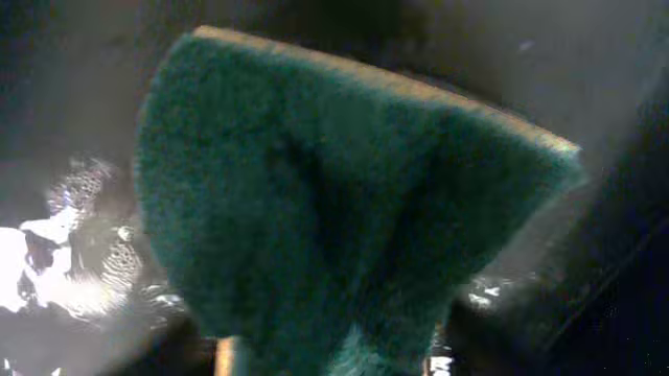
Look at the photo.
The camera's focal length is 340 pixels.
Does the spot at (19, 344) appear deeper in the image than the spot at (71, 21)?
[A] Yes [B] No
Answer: A
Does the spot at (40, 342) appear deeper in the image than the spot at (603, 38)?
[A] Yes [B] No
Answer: A
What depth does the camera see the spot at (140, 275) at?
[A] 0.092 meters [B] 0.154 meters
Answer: A
